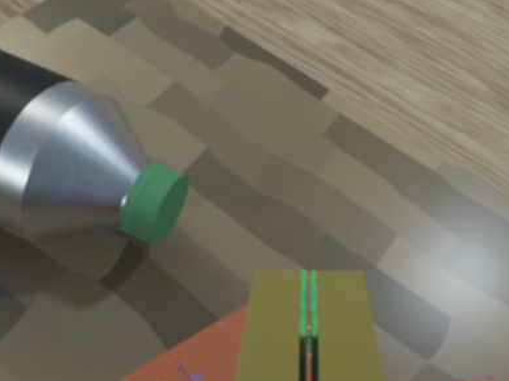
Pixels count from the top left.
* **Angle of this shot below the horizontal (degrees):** 59
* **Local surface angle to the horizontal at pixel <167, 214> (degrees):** 90
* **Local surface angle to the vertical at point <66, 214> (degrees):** 17
